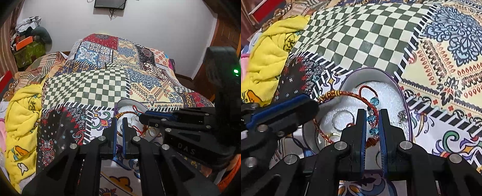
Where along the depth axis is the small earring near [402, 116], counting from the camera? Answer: 14.0cm.
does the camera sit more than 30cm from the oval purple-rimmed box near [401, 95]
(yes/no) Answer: No
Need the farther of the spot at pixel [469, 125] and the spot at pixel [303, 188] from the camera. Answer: The spot at pixel [469, 125] is further.
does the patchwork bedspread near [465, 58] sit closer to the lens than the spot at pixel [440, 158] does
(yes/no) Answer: No
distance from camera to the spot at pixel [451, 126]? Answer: Approximately 13.4cm.
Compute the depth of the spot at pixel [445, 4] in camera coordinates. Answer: The spot at pixel [445, 4] sits about 21.8cm away.
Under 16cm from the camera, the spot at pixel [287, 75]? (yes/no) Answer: No
